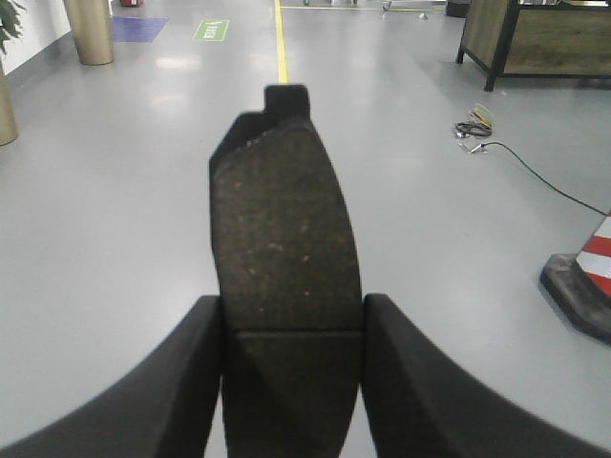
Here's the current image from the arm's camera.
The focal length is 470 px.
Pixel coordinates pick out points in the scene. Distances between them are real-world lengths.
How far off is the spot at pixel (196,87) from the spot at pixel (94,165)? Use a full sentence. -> The straight-line distance between the spot at pixel (94,165) and the spot at pixel (196,87) is 111.2 cm.
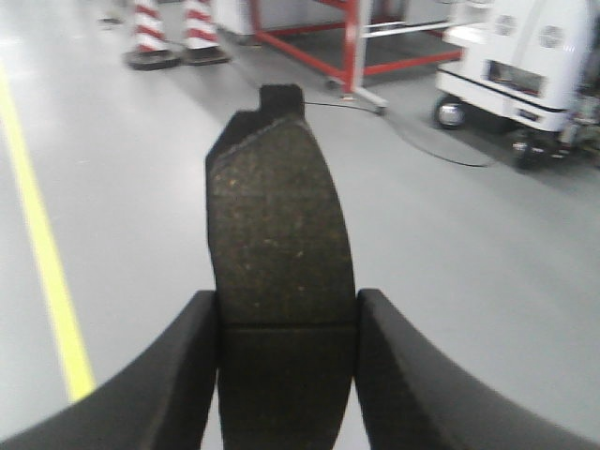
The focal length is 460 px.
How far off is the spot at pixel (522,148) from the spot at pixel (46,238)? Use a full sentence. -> The straight-line distance between the spot at pixel (46,238) and the spot at pixel (522,148) is 206.2 cm.
